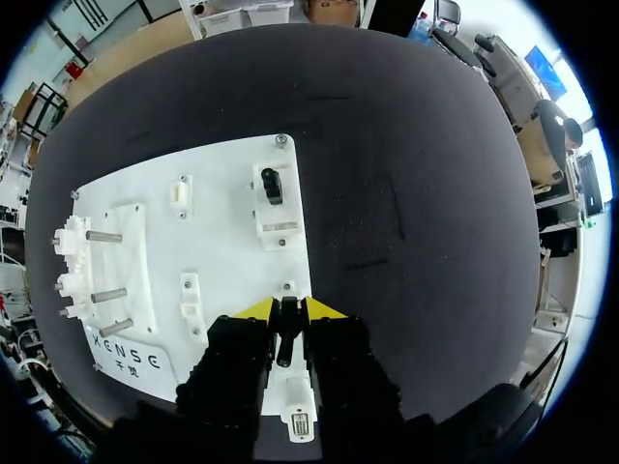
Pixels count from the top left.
the surface at (204, 240) z-depth ... 14.6 centimeters
farther item, the surface at (398, 287) vs the surface at (277, 54) ... the surface at (277, 54)
sensor-to-surface at (283, 71) distance ... 17.6 centimeters
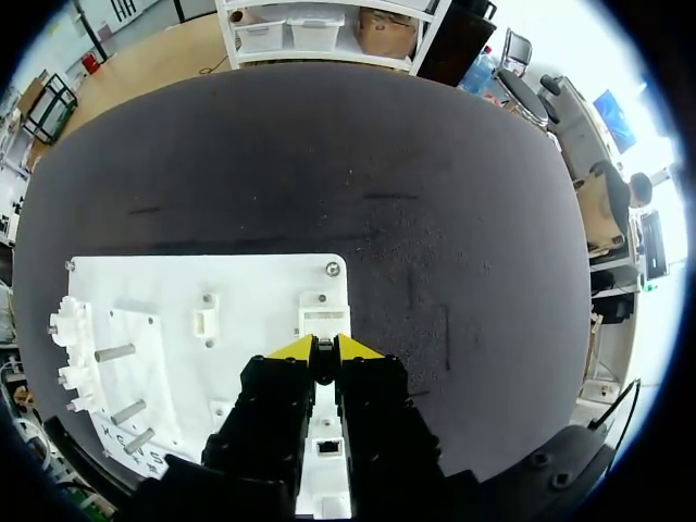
the top socket block at (325, 320) z-depth ... 12.5 centimeters
sensor-to-surface at (513, 355) distance ... 16.5 centimeters
